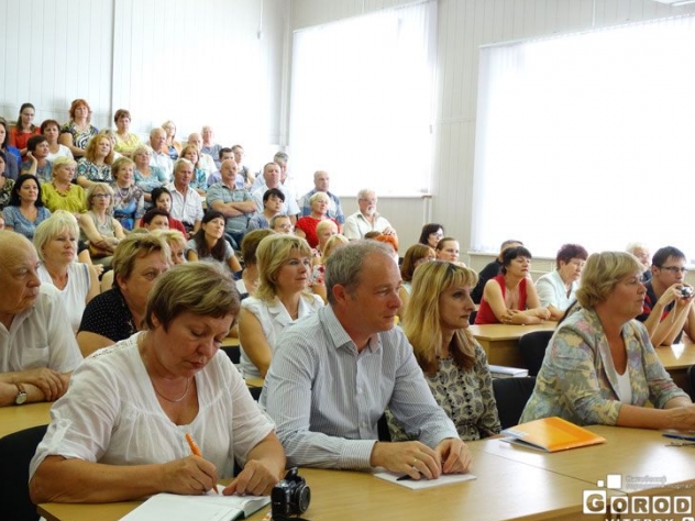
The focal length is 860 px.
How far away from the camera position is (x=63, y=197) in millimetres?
8239

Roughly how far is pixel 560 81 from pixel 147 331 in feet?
28.8

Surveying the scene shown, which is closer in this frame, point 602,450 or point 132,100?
point 602,450

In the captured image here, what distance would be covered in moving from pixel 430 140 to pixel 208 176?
3.02 meters

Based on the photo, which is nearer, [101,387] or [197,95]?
[101,387]

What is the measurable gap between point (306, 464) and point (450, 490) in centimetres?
42

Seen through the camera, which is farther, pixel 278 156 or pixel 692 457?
pixel 278 156

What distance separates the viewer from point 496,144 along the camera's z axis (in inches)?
424

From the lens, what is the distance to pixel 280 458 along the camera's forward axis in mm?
2223

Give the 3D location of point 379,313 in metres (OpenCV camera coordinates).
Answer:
(0.09, 0.16, 2.51)

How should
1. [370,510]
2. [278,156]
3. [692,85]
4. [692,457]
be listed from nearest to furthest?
[370,510]
[692,457]
[692,85]
[278,156]

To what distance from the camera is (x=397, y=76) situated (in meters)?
12.1

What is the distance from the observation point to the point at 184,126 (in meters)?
13.0

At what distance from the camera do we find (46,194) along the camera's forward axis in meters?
8.22

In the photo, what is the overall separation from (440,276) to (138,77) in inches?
410

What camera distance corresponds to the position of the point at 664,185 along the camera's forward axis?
907 centimetres

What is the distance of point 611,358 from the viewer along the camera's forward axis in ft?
10.7

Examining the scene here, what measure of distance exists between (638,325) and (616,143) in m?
6.58

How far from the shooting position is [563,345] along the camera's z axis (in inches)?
125

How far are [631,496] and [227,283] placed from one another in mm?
1165

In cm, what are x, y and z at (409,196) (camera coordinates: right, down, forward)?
(85, -88, 1179)

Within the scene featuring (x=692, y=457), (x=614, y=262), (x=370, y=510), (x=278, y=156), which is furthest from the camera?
(x=278, y=156)

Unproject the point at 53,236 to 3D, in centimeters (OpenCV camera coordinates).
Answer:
(-158, -13, 459)
